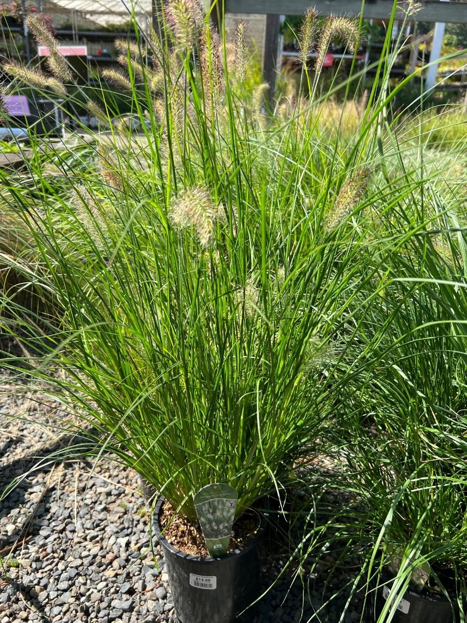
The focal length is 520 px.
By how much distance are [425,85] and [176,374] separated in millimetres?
8424

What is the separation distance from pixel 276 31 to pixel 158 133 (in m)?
3.97

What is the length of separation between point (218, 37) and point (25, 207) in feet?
2.19

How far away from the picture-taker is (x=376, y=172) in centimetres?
150

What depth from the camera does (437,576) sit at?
1234mm

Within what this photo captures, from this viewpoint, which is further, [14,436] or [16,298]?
[16,298]

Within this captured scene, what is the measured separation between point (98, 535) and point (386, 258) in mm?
1300

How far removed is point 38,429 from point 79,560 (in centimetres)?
72

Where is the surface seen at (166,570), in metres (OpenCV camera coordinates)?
(-0.20, 0.76, 1.53)

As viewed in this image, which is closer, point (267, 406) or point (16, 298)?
point (267, 406)

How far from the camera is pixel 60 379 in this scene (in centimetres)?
138

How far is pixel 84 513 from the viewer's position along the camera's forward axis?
1.80m

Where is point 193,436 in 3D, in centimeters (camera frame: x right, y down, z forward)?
(-9, 28, 116)

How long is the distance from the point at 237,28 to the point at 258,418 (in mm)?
992

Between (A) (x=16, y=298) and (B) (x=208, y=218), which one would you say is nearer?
(B) (x=208, y=218)

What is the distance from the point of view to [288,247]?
1209 mm

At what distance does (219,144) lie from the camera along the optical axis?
49.2 inches

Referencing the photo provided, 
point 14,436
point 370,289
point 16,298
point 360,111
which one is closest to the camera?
point 370,289

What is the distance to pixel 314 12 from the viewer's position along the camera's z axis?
49.3 inches

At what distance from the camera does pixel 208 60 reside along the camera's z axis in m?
1.07

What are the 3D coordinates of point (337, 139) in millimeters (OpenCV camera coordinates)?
(239, -396, 1213)

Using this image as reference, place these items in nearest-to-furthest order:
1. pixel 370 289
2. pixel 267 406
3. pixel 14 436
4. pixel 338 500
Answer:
pixel 267 406 → pixel 370 289 → pixel 338 500 → pixel 14 436

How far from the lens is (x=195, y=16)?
0.83 meters
